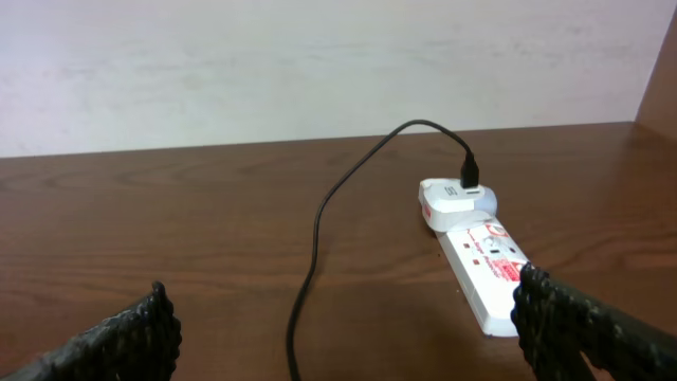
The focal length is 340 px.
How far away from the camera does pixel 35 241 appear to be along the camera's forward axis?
399 mm

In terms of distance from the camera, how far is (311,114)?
0.59 m

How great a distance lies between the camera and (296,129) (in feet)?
1.97

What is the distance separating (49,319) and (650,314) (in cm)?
51.1

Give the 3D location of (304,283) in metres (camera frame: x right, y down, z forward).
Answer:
(-0.029, 0.088, 0.322)

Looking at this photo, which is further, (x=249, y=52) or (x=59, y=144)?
(x=59, y=144)

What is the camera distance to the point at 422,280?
318 millimetres

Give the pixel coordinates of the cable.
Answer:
(316,238)

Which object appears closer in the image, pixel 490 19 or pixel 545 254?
pixel 545 254

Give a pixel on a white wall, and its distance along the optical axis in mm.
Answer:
(316, 64), 545 mm

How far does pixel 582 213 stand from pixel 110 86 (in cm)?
69.6

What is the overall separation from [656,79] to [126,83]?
873 mm

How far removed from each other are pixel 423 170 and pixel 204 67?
1.232ft

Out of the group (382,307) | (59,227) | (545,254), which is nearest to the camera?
(382,307)

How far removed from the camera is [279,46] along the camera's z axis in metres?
0.53

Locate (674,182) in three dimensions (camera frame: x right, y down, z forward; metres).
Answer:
(0.440, -0.008, 0.441)

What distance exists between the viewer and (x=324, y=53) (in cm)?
53.7

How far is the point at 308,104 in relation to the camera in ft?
1.90

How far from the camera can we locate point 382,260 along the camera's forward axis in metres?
0.34
